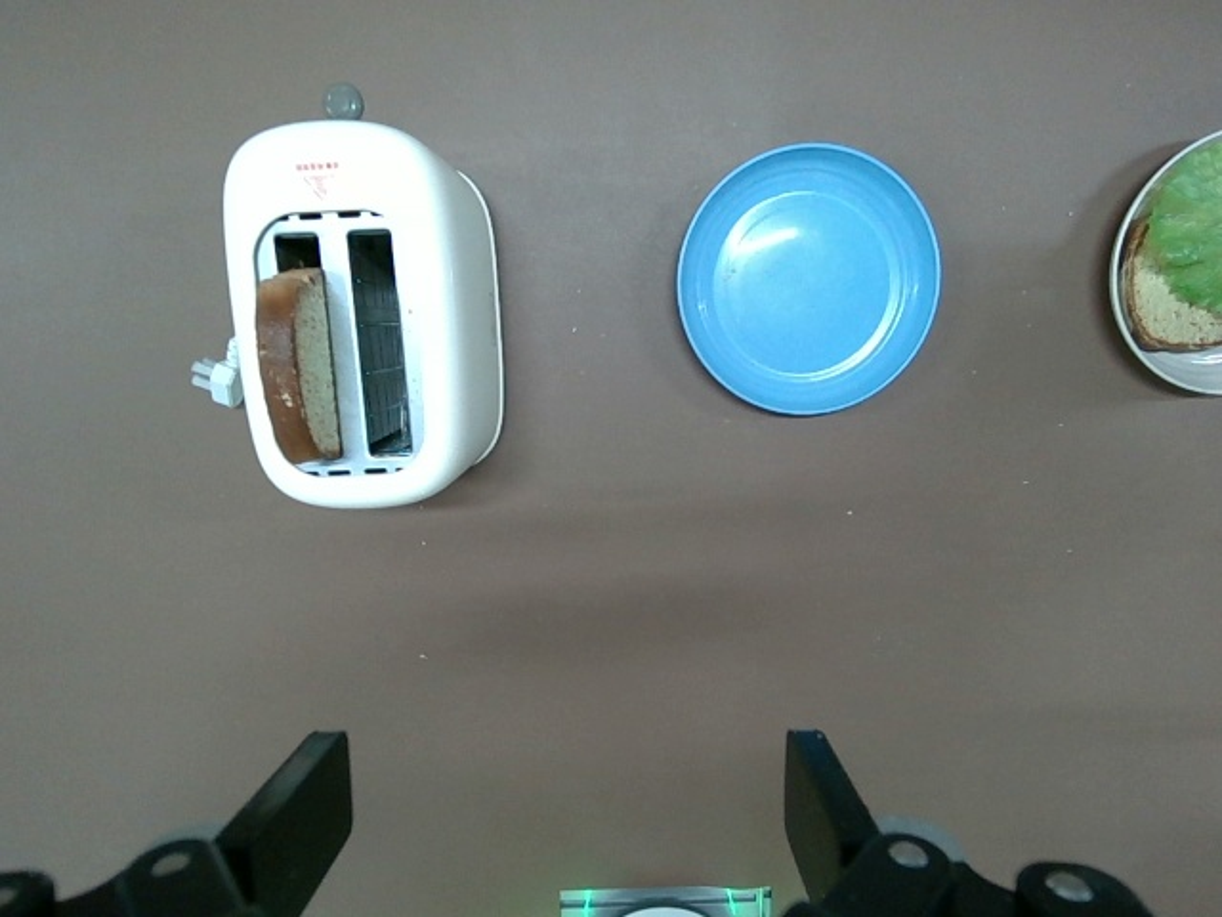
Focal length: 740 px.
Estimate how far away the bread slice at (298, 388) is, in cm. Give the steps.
Real span ≈ 9.9 cm
Edges: (286, 272), (306, 460)
Apparent span = √((306 - 286)² + (460 - 272)²) = 189 px
Distance from the camera = focal length × real span / apparent span = 740 × 9.9 / 189 = 38.8 cm
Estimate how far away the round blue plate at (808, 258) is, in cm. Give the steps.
Real span ≈ 19.8 cm
Edges: (713, 375), (904, 183)
Apparent span = √((904 - 713)² + (375 - 183)²) = 271 px
Distance from the camera = focal length × real span / apparent span = 740 × 19.8 / 271 = 54.1 cm
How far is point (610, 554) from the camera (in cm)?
61.8
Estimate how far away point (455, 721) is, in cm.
64.6
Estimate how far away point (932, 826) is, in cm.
66.9
